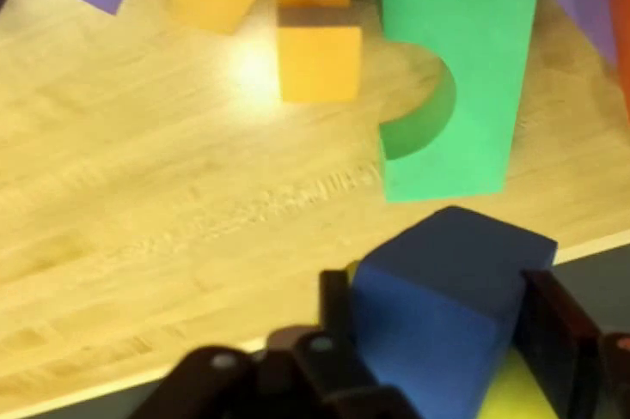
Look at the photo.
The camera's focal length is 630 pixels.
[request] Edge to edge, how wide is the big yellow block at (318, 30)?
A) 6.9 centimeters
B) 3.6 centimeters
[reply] B
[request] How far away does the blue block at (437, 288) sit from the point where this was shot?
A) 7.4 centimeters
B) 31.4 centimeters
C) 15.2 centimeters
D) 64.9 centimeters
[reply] C
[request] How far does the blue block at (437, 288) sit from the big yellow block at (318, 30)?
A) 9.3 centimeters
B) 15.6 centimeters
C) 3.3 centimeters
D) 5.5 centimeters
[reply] B
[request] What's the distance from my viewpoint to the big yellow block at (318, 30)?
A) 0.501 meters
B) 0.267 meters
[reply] B
